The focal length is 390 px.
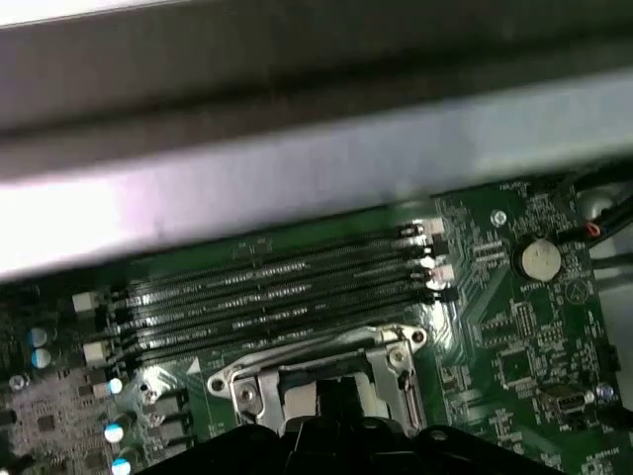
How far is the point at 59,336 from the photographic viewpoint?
6.68 inches

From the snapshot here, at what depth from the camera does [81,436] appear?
0.170 meters

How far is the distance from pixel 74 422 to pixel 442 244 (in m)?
0.178

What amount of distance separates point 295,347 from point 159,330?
0.060 meters

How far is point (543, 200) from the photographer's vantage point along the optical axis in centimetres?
19.3

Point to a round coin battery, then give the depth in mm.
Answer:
(542,260), 186 mm

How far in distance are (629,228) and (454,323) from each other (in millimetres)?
121

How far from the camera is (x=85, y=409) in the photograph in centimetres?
17.0

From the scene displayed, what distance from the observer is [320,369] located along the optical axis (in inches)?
6.95

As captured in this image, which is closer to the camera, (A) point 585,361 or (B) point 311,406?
(B) point 311,406

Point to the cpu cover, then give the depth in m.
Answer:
[326, 361], 0.175 m

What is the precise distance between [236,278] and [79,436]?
97 mm

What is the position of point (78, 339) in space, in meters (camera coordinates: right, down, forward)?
(-0.104, 0.043, 0.171)

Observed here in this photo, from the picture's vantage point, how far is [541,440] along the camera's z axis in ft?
0.620

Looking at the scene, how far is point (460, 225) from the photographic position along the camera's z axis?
0.188 meters

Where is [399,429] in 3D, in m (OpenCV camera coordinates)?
(0.024, 0.054, 0.112)

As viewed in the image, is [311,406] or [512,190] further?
[512,190]

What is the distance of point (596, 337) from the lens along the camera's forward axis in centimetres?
19.3
